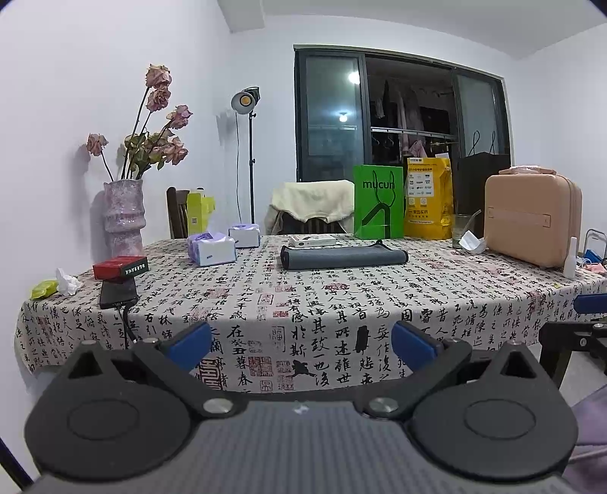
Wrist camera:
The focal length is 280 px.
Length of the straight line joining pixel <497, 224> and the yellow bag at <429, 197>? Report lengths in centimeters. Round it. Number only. 32
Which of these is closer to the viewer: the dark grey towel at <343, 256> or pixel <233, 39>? dark grey towel at <343, 256>
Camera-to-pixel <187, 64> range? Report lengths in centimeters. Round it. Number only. 124
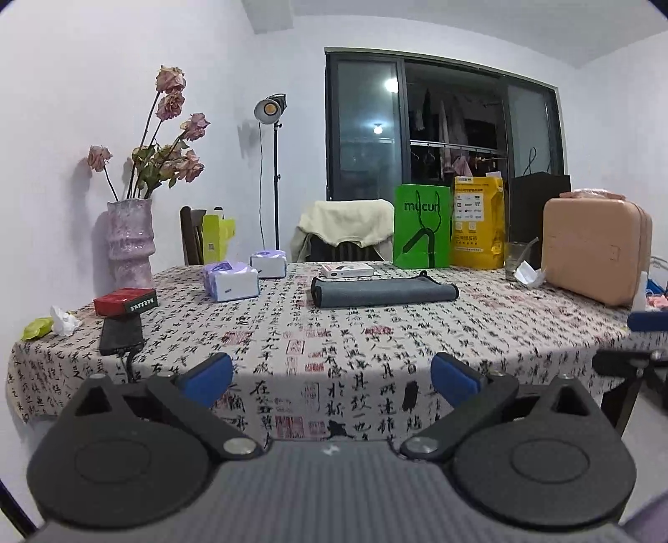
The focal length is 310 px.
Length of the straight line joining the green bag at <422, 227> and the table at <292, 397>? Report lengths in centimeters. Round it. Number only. 75
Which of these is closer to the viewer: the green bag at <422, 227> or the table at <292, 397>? table
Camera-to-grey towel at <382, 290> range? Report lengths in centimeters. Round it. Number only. 59
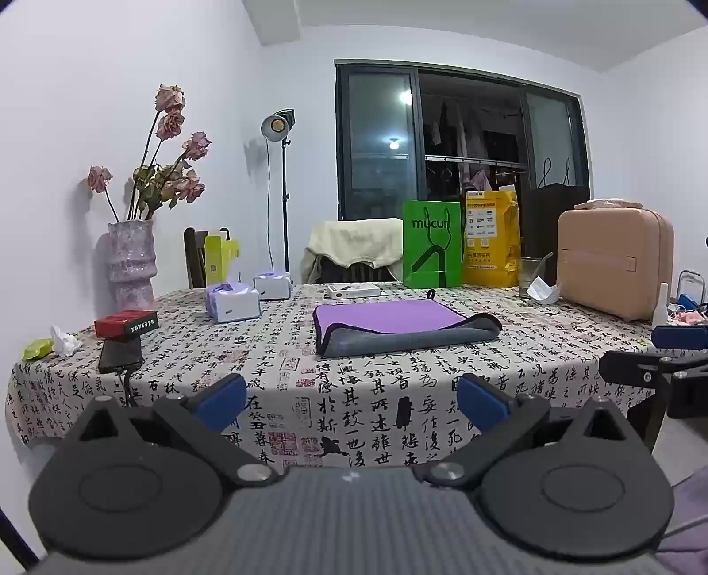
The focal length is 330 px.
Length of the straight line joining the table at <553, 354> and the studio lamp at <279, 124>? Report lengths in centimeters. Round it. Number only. 204
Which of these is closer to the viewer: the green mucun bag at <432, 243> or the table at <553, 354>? table
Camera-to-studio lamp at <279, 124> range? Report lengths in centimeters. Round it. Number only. 189
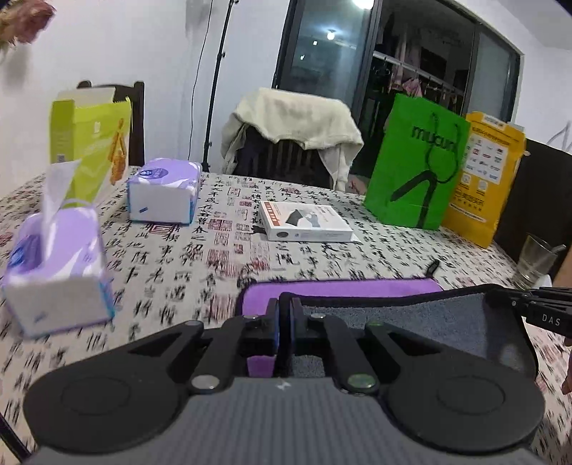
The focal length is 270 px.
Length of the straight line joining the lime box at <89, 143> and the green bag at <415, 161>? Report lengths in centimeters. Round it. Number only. 57
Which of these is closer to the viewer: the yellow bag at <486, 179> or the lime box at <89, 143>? lime box
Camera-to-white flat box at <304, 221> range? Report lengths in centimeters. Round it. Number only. 40
